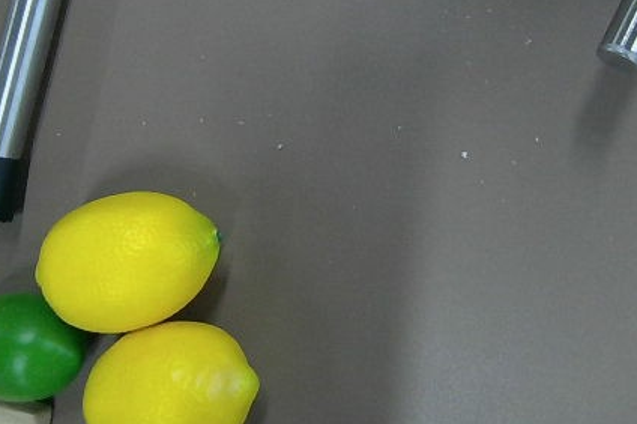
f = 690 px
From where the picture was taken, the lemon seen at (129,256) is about 0.321 meters away.
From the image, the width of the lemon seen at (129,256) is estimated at 0.084 meters.
